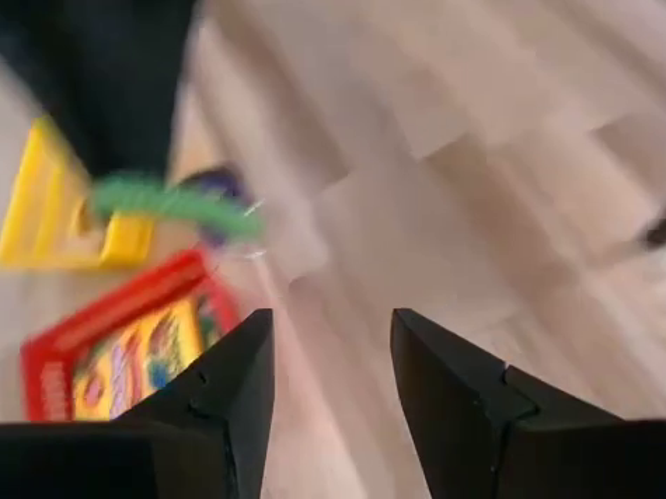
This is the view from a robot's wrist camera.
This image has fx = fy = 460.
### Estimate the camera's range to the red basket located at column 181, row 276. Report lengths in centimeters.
30.4

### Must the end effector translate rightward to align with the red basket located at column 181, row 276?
no

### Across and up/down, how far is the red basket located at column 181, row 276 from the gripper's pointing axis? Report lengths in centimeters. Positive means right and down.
[-8.9, 7.0]

